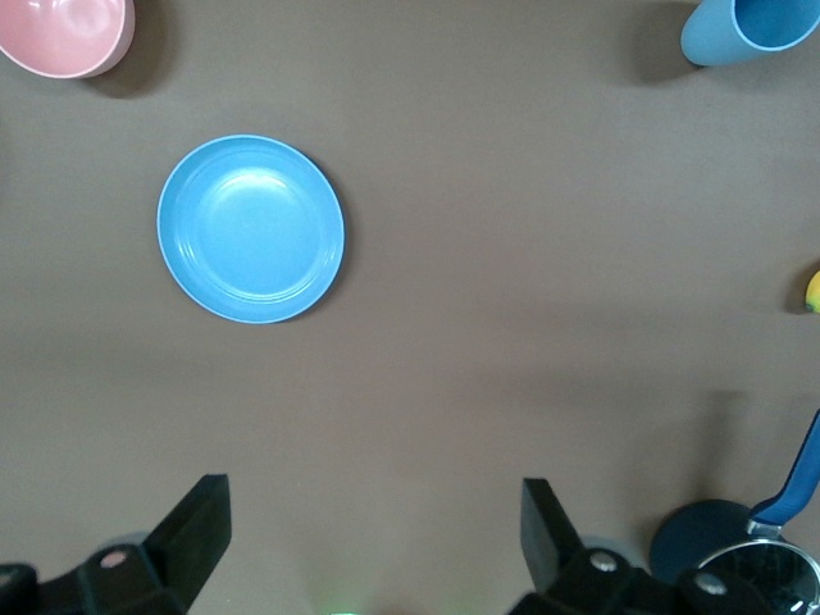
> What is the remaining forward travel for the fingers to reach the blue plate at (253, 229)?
Around 39 cm forward.
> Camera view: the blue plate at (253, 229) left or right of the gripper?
Left, judging by the image.
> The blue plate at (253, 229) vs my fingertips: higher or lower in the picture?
The blue plate at (253, 229) is higher in the picture.
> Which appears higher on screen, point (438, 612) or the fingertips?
In the shot, the fingertips appear higher than point (438, 612).
